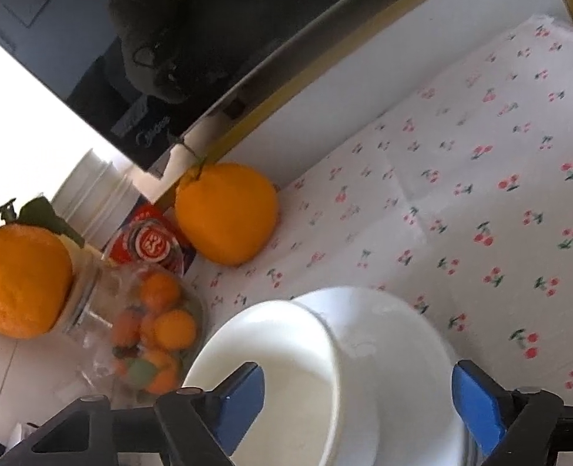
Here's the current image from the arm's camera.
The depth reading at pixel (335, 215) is 35.8 centimeters.
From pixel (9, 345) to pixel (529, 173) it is 44.5 centimeters.
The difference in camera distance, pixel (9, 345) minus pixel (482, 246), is 10.4 centimeters.
